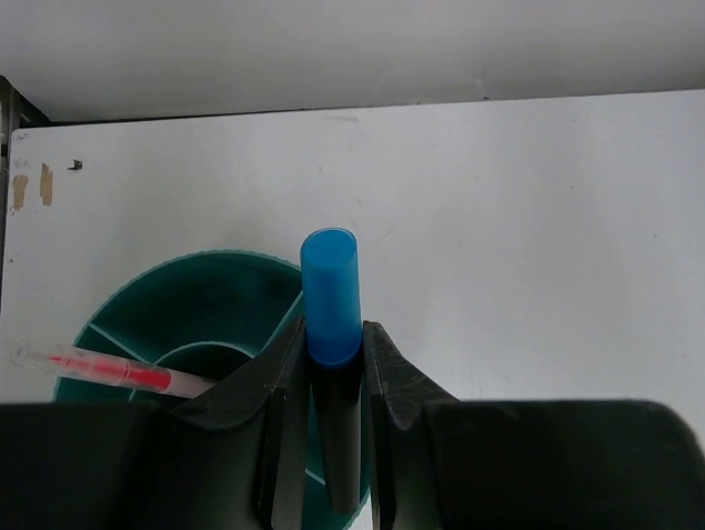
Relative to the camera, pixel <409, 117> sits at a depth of 32.8 cm.
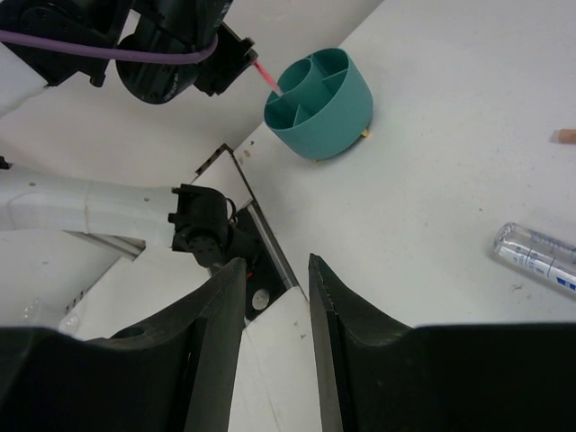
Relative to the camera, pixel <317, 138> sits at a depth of 47.1 cm.
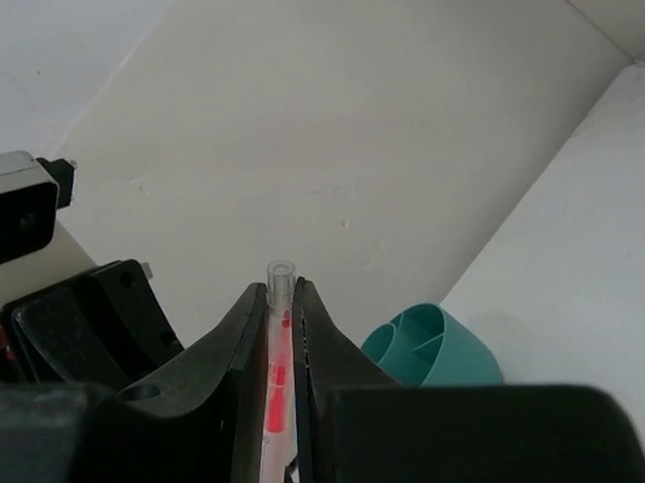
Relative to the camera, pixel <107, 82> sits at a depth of 67.5 cm.
